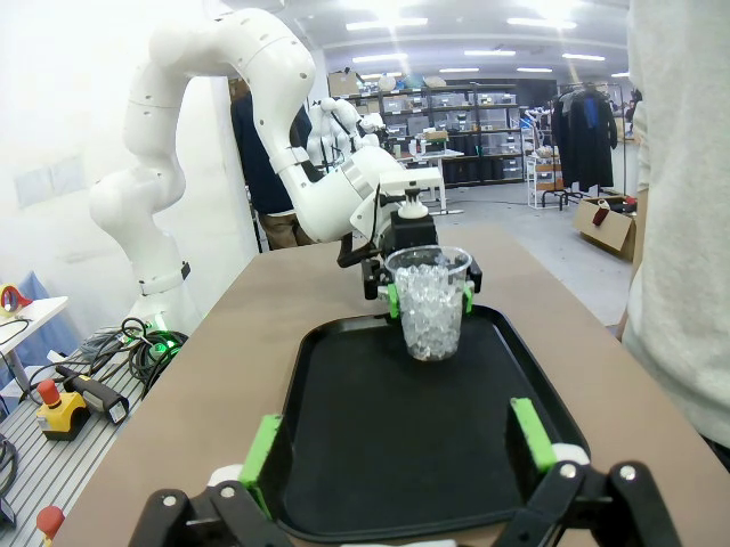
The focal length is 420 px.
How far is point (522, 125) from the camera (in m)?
5.384
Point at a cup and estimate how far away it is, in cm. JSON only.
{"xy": [429, 272], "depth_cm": 41.1}
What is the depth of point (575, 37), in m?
4.699
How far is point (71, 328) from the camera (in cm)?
206.6
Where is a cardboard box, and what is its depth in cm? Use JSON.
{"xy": [343, 84], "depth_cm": 546.1}
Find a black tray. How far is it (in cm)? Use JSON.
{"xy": [396, 433], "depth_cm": 34.7}
